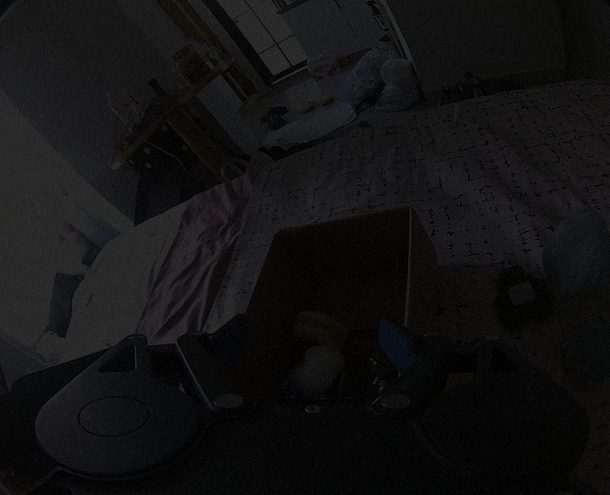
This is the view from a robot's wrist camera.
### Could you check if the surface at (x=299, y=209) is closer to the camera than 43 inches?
yes

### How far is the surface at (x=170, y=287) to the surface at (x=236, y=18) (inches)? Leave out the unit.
119.5

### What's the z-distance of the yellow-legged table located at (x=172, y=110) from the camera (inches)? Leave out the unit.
24.1

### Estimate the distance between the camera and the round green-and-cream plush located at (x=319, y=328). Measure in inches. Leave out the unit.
10.3

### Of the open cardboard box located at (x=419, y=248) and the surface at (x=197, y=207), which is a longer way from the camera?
surface at (x=197, y=207)

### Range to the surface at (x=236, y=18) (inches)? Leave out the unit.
84.8

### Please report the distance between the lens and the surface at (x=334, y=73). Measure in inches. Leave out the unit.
81.0

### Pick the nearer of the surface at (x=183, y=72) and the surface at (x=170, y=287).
surface at (x=170, y=287)

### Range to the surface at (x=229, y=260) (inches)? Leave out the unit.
20.0

